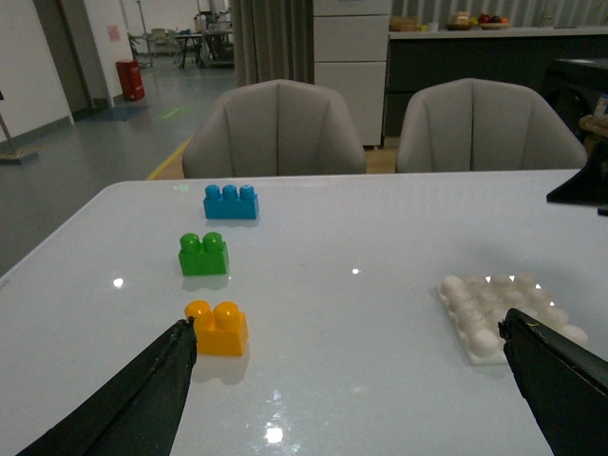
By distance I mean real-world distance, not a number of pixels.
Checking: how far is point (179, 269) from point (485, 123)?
84.1 cm
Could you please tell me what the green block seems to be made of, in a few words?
Shiny plastic
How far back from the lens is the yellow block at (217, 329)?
40.4 cm
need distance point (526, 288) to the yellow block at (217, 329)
37.5 cm
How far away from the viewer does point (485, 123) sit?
97.3 cm
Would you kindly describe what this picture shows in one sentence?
A white table holds blue, green and orange toy-like blocks and a cluster of pale rounded bumps, with two grey chairs behind it and dark gripper fingers in the foreground.
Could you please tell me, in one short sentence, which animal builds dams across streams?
Beavers build dams across streams.
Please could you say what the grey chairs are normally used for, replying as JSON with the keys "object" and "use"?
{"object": "grey chairs", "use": "sitting on"}
